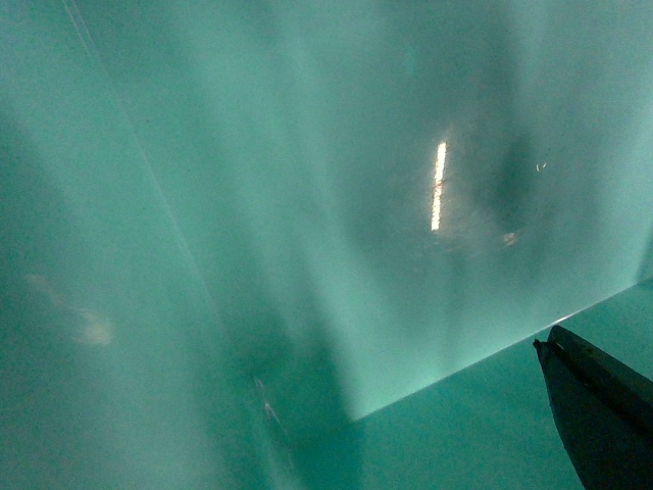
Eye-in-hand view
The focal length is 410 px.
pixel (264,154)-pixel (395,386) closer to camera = pixel (264,154)
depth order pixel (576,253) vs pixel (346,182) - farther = pixel (576,253)
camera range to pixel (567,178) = 16.8 cm
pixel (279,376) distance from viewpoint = 15.3 cm
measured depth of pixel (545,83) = 15.0 cm
